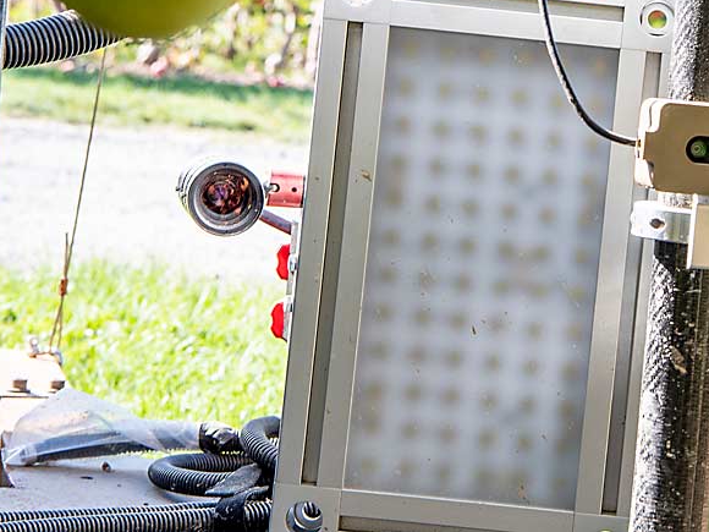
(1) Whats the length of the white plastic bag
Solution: 0.17 m
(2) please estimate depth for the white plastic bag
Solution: 1.81 m
